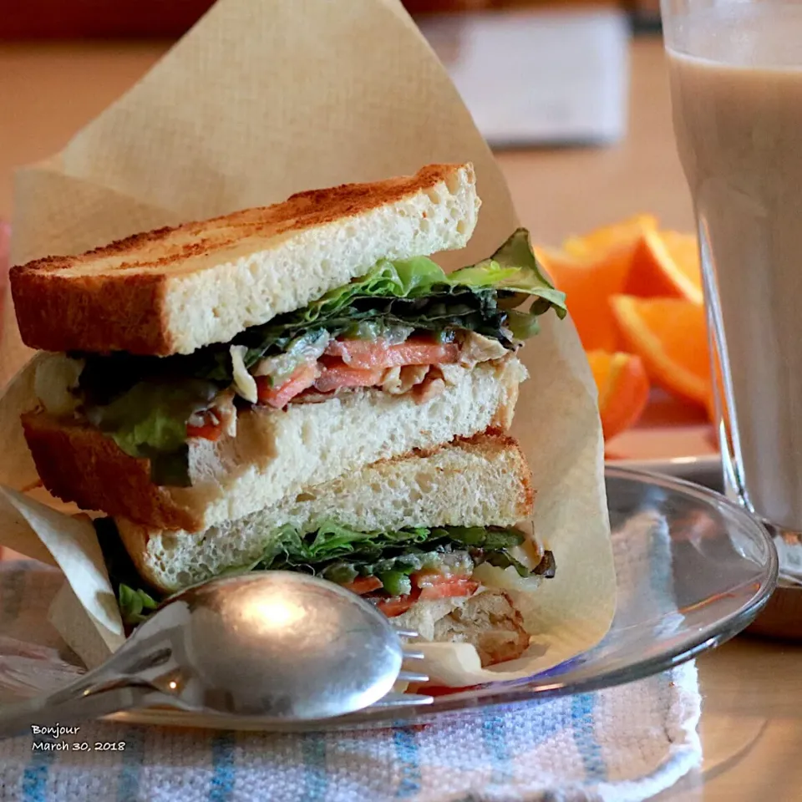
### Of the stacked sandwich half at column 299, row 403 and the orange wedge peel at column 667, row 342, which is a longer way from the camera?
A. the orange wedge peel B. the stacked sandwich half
A. the orange wedge peel

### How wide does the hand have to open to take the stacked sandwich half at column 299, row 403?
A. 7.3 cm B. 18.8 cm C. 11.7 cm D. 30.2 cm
C. 11.7 cm

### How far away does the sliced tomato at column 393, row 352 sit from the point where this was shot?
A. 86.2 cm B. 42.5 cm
B. 42.5 cm

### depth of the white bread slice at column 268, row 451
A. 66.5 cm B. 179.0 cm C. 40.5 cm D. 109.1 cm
C. 40.5 cm

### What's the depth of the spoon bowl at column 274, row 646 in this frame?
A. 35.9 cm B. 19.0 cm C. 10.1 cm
A. 35.9 cm

